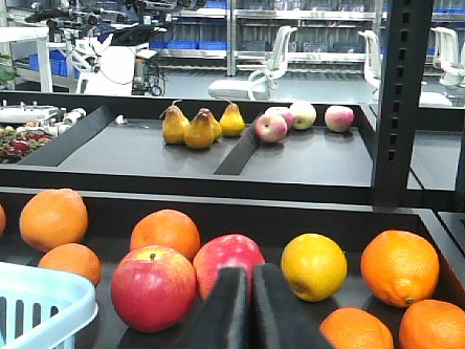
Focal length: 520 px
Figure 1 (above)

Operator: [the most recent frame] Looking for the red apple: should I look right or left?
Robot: Left.
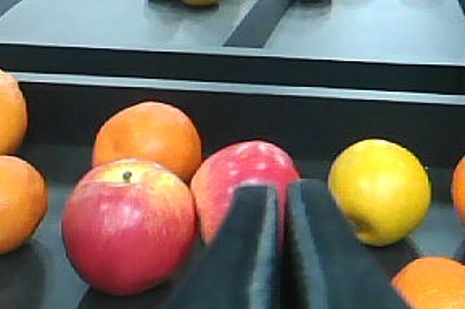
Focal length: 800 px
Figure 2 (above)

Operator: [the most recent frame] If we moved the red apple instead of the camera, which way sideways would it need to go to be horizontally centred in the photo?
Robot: Right.
